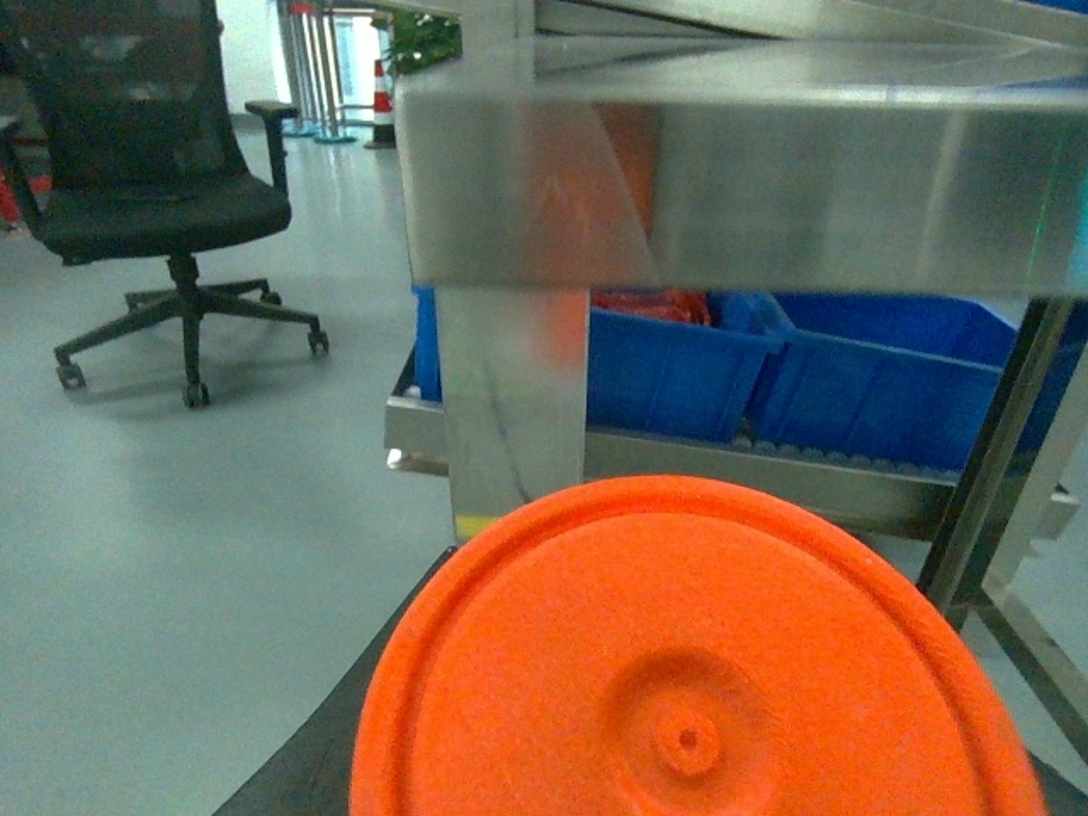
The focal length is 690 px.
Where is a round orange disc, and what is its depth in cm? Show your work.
Position in the image: (697, 665)
Endpoints: (386, 646), (966, 646)
Apparent size = 966 − 386 = 580 px
True size ≈ 5.9 cm
Depth = focal length × true size ÷ apparent size = 690 × 5.9 ÷ 580 = 7.0 cm
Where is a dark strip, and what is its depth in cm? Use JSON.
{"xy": [332, 740], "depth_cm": 7.0}
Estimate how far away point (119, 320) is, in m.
1.70
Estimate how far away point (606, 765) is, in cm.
7.2
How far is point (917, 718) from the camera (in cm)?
6.6
